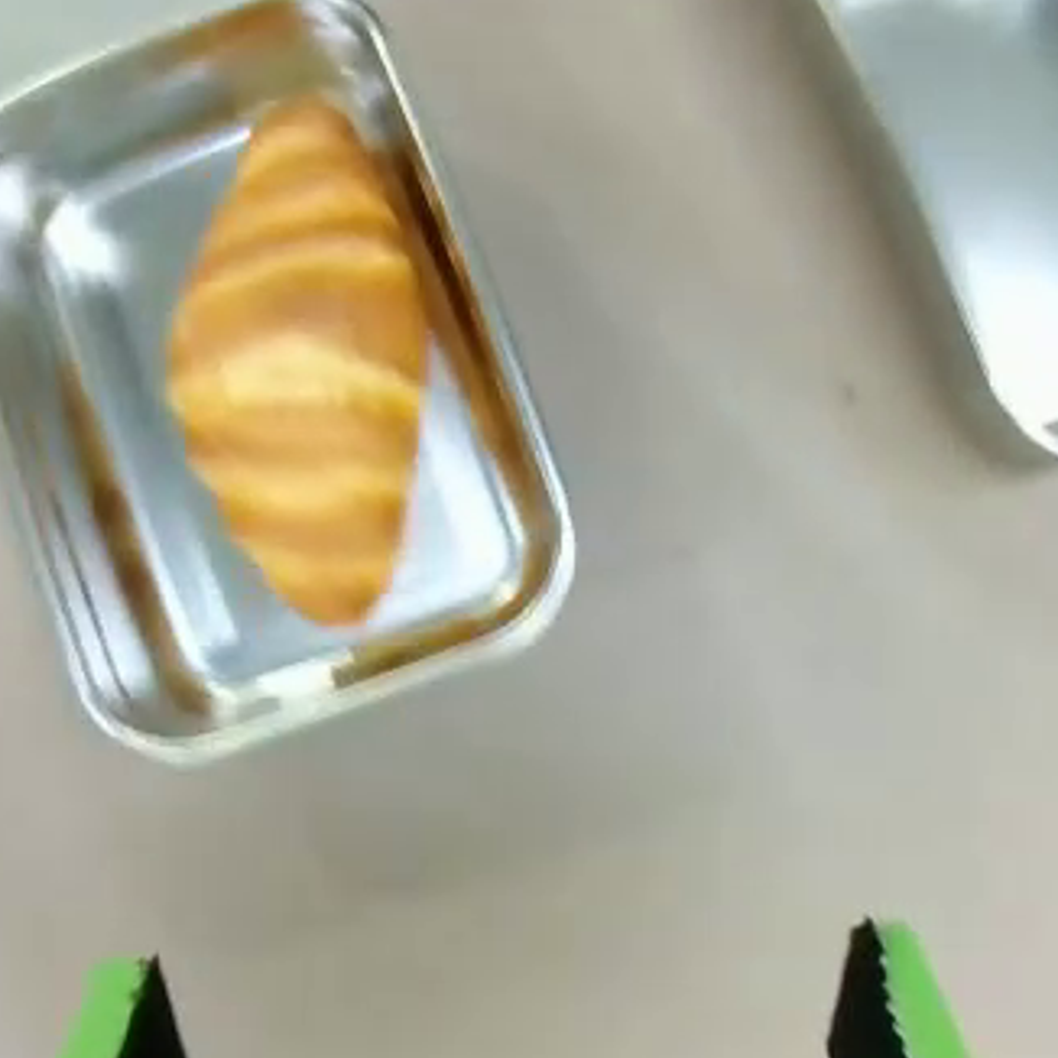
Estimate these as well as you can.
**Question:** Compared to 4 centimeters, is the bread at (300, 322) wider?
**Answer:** Yes

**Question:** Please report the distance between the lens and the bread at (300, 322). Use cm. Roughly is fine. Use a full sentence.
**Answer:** The bread at (300, 322) has a depth from the camera of 28 centimeters.

